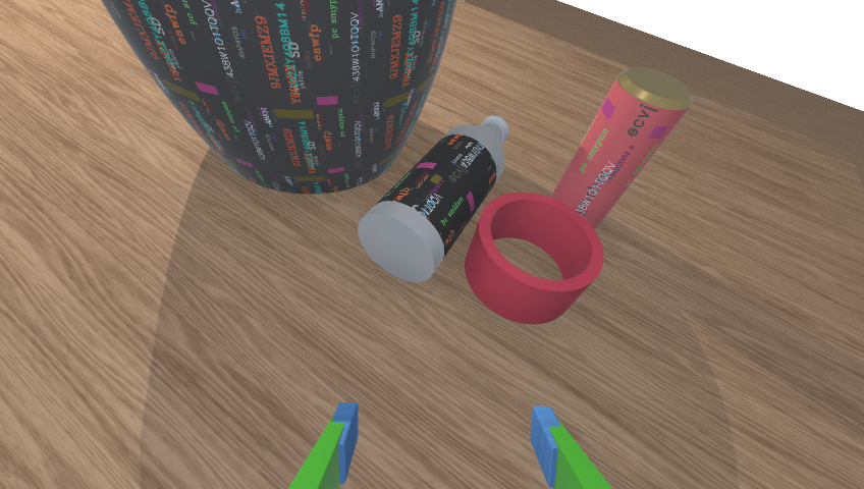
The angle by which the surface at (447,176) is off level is 12°.
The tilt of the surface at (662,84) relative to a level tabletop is 0°.
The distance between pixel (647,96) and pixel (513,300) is 16 centimetres.
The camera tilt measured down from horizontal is 51°.
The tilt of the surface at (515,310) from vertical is 0°.
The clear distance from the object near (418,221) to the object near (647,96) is 5 centimetres.
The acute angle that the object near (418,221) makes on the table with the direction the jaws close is 62°.
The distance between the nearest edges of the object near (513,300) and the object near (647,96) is 3 centimetres.
